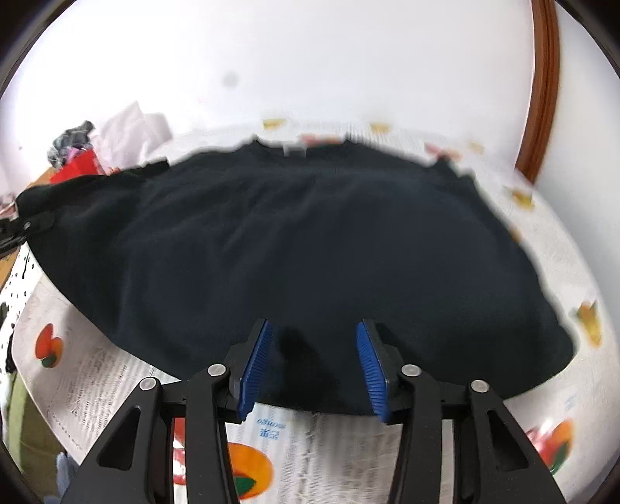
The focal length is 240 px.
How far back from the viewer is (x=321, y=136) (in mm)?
412

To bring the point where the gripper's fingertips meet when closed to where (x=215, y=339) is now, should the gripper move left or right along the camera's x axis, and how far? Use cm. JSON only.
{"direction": "left", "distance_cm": 5.7}

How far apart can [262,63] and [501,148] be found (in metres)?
0.625

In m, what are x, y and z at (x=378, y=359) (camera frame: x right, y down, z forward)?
(0.024, 0.035, 0.082)

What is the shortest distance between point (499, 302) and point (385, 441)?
11.3cm

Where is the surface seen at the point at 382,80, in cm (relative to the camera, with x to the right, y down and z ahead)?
(15.2, -40.3, 39.6)

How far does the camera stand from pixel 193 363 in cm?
11.7

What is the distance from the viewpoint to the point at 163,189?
223 millimetres

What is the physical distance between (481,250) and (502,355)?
0.269 feet

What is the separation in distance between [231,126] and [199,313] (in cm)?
55.4

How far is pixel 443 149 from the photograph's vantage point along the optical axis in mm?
385

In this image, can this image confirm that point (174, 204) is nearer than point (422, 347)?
No

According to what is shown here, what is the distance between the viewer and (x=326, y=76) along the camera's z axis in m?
0.412

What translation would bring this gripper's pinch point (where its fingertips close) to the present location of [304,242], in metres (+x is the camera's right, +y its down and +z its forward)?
(-0.007, -0.051, 0.035)

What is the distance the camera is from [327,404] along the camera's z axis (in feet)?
0.361

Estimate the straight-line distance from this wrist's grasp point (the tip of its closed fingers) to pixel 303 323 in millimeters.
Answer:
8

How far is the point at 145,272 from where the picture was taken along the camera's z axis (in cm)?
14.9

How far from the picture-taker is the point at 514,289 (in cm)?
12.8

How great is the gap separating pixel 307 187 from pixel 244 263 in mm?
105

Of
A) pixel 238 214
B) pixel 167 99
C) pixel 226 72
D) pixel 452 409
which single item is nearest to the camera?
pixel 452 409

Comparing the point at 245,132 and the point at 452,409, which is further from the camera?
the point at 245,132

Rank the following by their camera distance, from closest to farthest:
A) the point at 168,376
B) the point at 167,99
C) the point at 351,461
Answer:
the point at 351,461, the point at 168,376, the point at 167,99

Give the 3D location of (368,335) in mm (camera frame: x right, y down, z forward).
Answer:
(24, 31, 99)

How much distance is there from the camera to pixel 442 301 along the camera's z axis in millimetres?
129

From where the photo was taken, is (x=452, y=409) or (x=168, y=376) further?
(x=168, y=376)

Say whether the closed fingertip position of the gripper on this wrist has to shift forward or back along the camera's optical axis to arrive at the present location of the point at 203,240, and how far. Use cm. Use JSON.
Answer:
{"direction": "forward", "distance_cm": 3.9}

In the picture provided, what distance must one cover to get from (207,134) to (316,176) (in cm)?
44.2
